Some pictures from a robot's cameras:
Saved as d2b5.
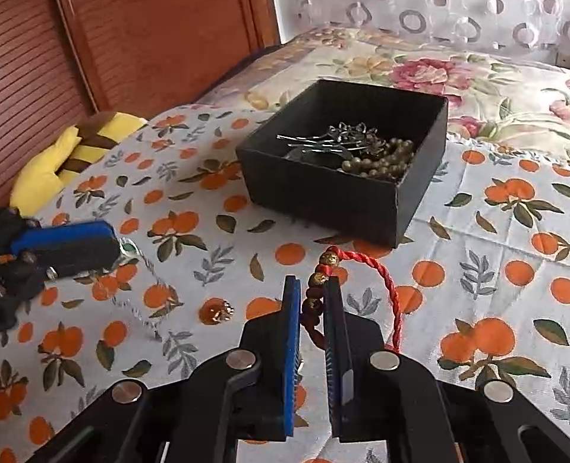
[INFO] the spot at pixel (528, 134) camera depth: 71.4 cm
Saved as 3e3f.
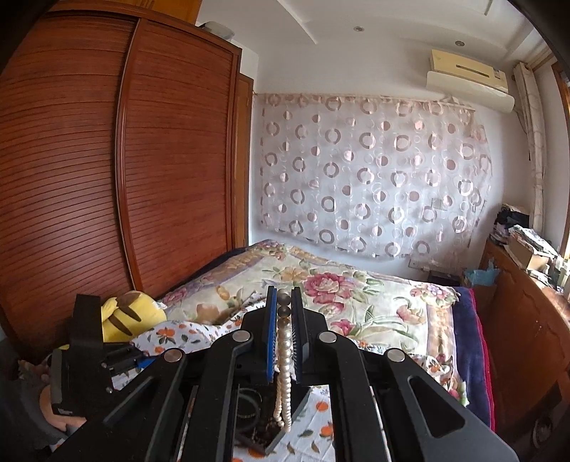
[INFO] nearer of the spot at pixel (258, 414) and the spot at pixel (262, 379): the spot at pixel (262, 379)
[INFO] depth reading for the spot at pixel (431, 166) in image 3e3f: 148.0 cm
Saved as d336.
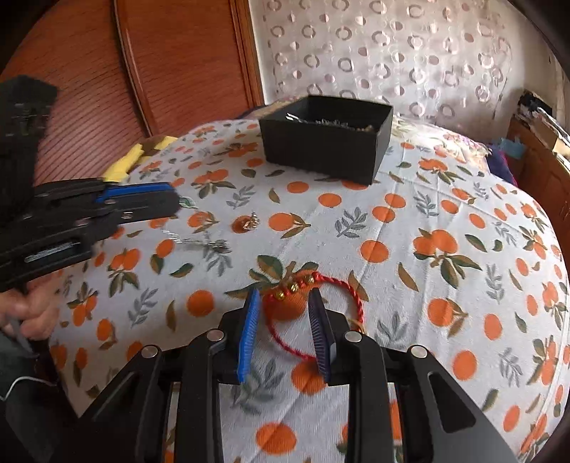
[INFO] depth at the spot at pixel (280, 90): 189.9 cm
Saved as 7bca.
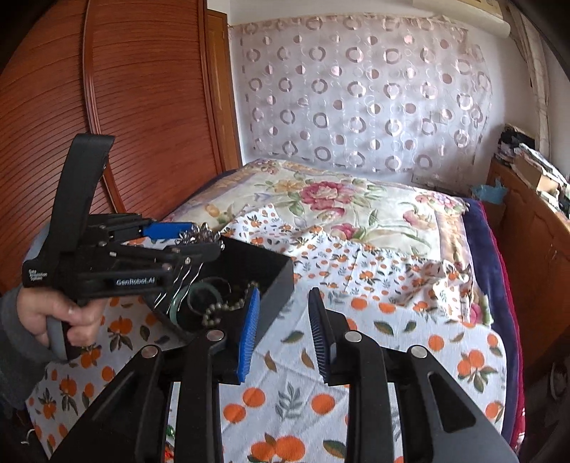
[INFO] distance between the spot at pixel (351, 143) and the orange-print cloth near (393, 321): 185.7 cm
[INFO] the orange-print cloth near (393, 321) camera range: 21.3 cm
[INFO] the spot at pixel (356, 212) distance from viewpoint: 90.6 cm
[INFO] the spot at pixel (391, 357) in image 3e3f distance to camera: 6.2 cm
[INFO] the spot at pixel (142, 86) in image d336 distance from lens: 57.1 cm
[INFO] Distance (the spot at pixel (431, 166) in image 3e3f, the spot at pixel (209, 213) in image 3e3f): 176.8 cm
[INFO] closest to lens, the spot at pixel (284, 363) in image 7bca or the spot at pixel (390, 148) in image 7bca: the spot at pixel (284, 363) in image 7bca
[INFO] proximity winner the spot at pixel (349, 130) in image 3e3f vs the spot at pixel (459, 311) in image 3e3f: the spot at pixel (459, 311) in image 3e3f
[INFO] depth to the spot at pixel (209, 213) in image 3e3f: 121.8 cm
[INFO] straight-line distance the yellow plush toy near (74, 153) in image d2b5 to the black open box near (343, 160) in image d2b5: 54.7 cm
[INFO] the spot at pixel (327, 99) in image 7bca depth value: 159.3 cm
